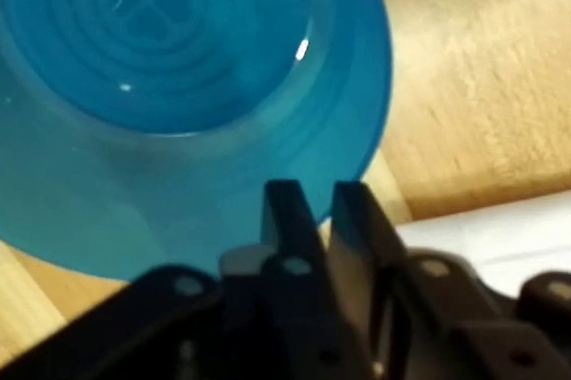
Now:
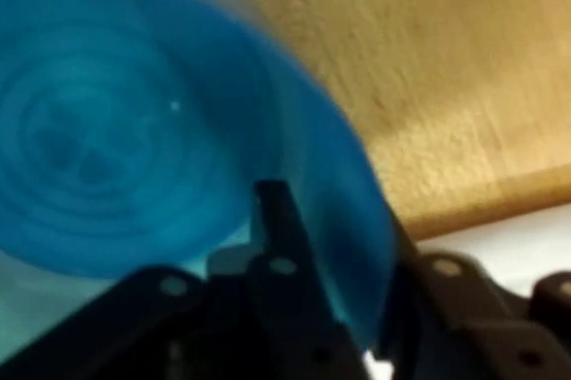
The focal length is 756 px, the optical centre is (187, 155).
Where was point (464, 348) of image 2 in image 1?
on the gripper
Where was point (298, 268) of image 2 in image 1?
on the gripper
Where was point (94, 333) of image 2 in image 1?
on the gripper
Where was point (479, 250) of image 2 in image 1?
out of view
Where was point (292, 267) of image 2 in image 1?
on the gripper
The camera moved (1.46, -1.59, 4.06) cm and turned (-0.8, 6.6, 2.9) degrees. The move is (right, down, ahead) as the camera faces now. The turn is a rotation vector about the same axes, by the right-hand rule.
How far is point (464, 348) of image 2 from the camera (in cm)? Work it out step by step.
In image 1: it moves with the camera, so can't triangulate
Estimated depth ≈ 10.3 cm
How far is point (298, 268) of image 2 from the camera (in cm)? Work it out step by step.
In image 1: it moves with the camera, so can't triangulate
Estimated depth ≈ 12.6 cm
